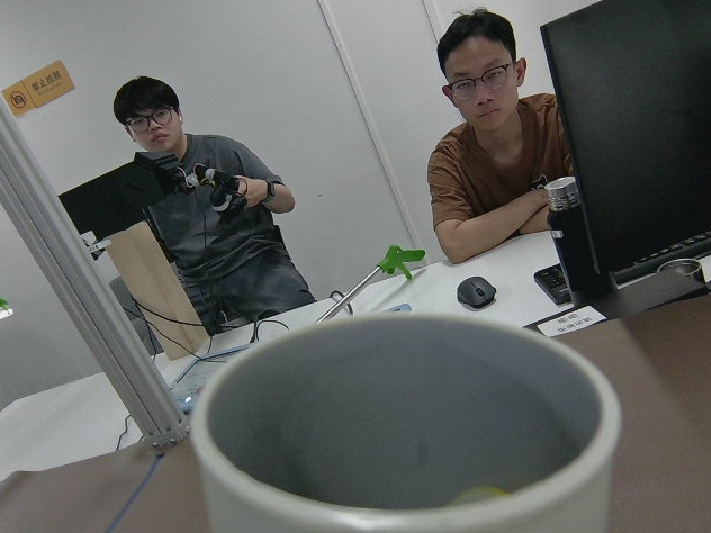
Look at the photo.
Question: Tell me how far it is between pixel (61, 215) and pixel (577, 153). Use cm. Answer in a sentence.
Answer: It's about 66 cm.

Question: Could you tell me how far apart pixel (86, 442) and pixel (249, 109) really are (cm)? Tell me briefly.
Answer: About 174 cm.

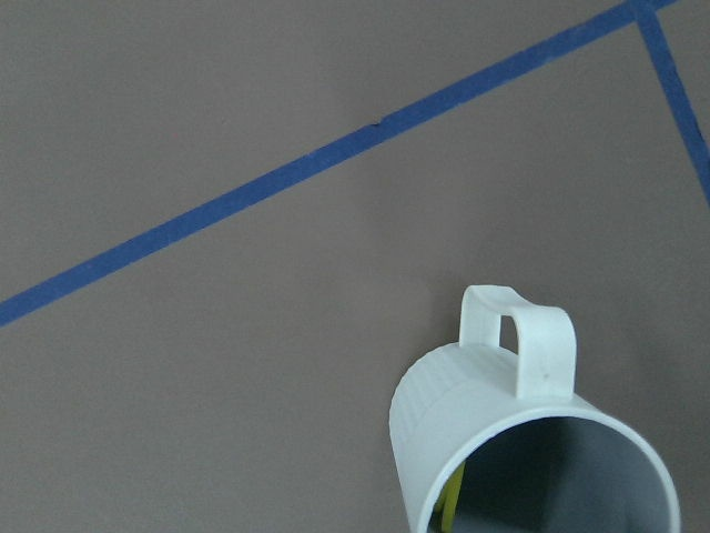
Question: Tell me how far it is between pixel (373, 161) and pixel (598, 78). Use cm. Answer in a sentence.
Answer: It's about 11 cm.

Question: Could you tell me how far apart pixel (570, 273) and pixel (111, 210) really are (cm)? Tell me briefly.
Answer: About 21 cm.

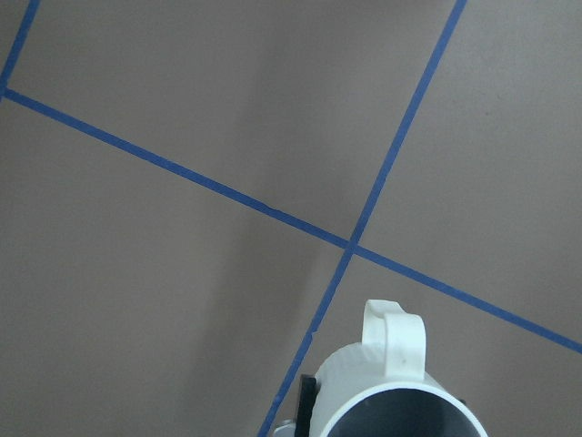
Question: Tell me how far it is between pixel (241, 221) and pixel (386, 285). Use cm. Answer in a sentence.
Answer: It's about 17 cm.

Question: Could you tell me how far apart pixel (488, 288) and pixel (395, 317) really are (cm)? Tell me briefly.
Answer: About 30 cm.

